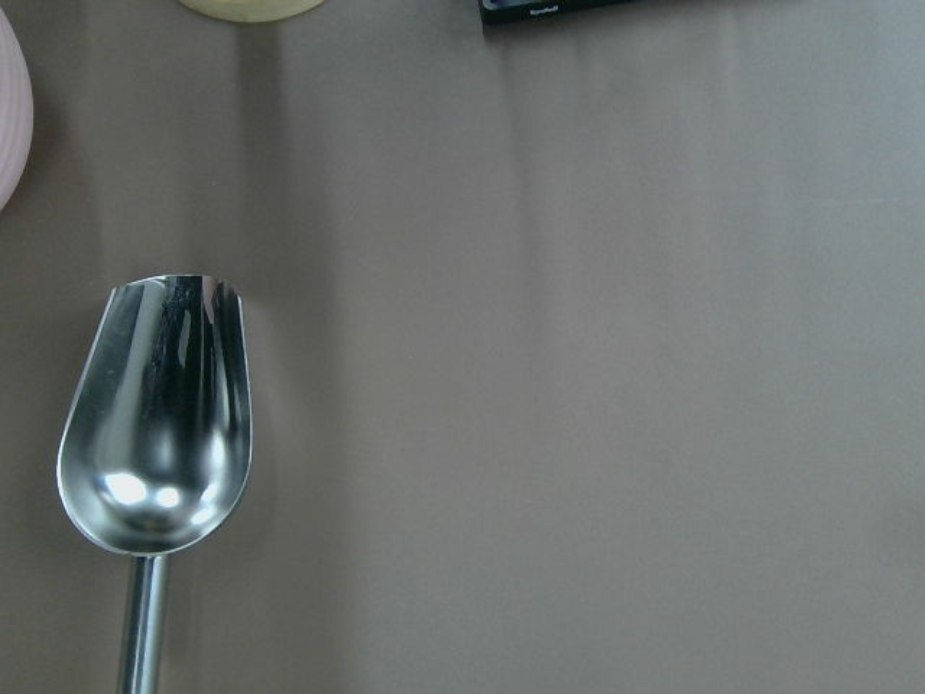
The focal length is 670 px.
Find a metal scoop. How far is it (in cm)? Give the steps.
Location: (155, 444)
Endpoints: (59, 455), (234, 504)
Size in pixels = sqrt((234 - 59)**2 + (504 - 455)**2) = 182 px
Actual size ~ 8.9 cm
Distance = focal length * actual size / size in pixels = 670 * 8.9 / 182 = 32.8 cm
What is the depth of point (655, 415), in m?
0.373
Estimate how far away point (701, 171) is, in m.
0.373
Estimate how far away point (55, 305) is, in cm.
37.2
